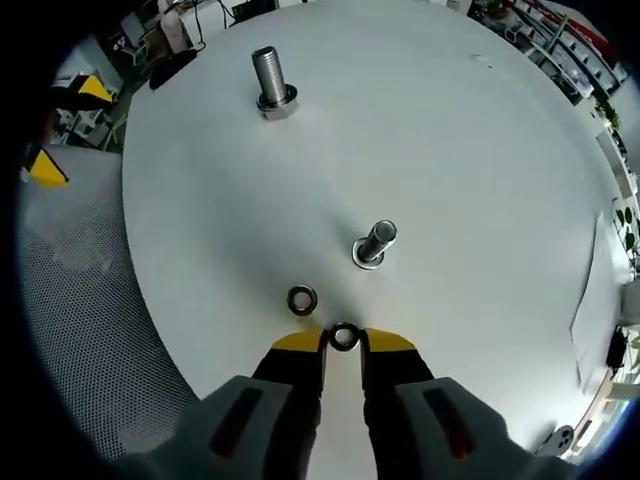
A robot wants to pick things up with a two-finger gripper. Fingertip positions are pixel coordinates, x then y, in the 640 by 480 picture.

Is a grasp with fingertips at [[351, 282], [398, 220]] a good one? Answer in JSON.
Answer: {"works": true}

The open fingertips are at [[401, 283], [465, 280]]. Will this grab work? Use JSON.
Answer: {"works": false, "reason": "misses"}

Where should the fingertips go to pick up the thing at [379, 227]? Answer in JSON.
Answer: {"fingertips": [[333, 247], [409, 249]]}

